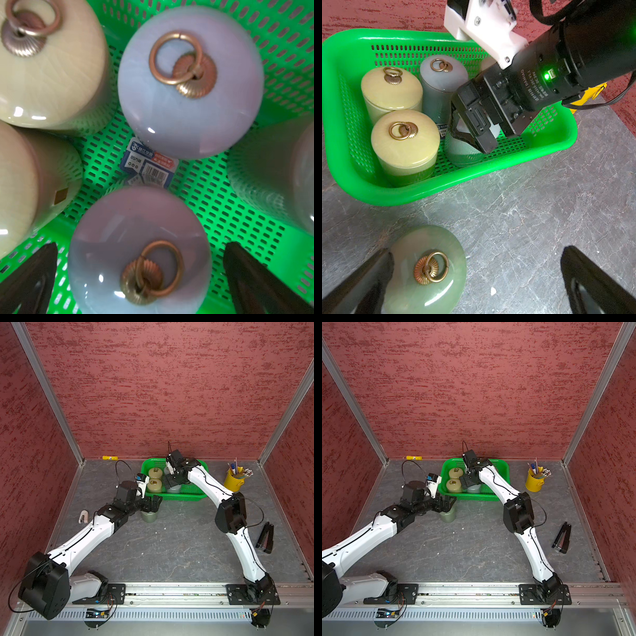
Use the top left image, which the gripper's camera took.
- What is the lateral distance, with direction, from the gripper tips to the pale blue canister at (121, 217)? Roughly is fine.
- left by 0.01 m
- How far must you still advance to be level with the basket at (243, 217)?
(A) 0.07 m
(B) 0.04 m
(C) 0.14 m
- (A)
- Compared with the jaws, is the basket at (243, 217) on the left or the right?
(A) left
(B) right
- (B)
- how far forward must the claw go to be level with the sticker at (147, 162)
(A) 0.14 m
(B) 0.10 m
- (B)
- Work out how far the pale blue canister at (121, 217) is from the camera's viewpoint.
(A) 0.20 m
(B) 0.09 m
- (B)
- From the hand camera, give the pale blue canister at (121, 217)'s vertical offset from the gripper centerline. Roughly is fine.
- up by 0.02 m
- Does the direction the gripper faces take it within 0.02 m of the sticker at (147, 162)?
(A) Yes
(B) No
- (A)
